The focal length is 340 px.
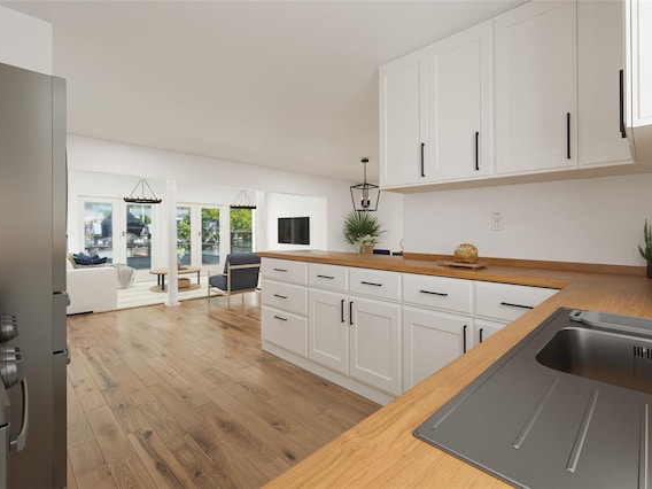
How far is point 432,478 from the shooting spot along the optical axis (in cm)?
39

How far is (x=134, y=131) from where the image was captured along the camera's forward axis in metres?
4.16

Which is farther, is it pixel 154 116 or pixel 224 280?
pixel 224 280

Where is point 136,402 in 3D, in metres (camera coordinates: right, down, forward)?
(-1.29, 1.07, 2.28)

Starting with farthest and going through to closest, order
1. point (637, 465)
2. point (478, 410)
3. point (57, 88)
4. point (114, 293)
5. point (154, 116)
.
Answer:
point (114, 293)
point (154, 116)
point (57, 88)
point (478, 410)
point (637, 465)

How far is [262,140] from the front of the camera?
461 cm

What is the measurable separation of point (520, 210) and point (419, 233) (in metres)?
0.74

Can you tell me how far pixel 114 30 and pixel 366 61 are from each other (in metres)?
1.70

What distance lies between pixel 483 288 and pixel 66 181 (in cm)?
204

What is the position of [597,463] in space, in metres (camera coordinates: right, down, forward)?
(0.32, 0.26, 0.42)

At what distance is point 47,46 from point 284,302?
2.32 metres

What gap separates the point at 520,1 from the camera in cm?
190

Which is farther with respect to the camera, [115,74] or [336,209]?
[336,209]

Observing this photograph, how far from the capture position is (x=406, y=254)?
2.85 m

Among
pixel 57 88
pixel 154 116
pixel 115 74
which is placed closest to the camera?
pixel 57 88

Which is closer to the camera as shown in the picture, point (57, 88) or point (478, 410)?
point (478, 410)

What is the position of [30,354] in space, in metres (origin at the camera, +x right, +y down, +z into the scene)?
(-1.21, 0.45, 1.36)

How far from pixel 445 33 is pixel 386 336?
195 cm

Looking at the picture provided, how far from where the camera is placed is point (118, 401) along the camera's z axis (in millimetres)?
2297

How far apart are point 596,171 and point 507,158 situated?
410mm

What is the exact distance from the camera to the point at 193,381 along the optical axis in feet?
8.53

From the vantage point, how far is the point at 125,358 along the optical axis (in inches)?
121

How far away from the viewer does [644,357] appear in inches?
36.5
